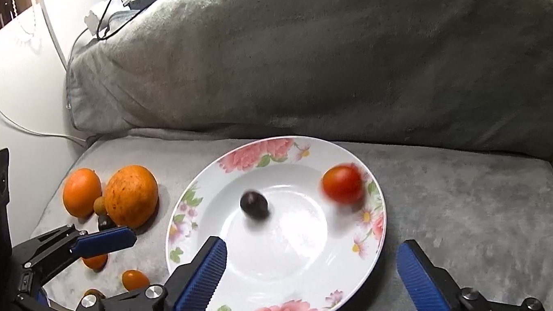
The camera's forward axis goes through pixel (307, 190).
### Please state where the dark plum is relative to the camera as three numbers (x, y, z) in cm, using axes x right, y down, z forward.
-4.6, 2.6, 20.6

